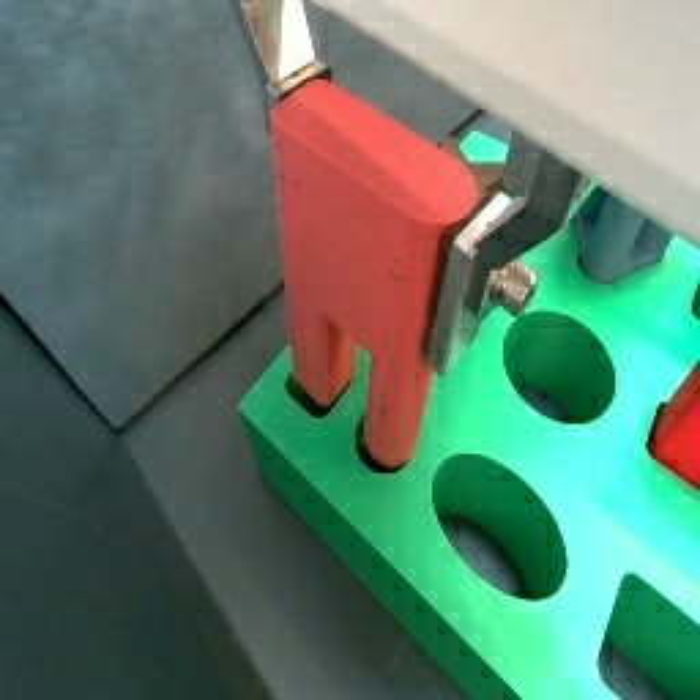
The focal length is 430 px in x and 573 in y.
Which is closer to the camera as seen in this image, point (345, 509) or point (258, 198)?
point (345, 509)

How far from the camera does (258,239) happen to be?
298 mm

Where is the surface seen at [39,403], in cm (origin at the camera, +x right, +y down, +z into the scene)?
(-14.0, 1.7, 19.6)

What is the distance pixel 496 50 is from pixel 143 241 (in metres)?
0.24

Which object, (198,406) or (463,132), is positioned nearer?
(198,406)

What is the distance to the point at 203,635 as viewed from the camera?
183 mm

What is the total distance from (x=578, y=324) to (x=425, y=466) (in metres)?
0.11

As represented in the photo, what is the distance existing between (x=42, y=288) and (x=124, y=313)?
0.04m

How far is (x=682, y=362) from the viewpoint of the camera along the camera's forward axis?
0.20 metres

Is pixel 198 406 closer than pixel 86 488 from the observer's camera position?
No

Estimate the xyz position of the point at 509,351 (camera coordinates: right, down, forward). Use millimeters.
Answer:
(93, -1, 237)

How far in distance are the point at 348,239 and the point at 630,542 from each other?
14.2 centimetres

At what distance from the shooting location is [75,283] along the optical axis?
0.24 m

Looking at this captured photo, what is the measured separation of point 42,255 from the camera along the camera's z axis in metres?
0.23

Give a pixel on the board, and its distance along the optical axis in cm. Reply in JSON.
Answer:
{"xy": [561, 534], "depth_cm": 16.9}

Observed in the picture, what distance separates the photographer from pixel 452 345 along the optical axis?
0.428 feet

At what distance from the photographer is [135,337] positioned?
259 millimetres

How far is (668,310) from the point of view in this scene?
0.22 metres
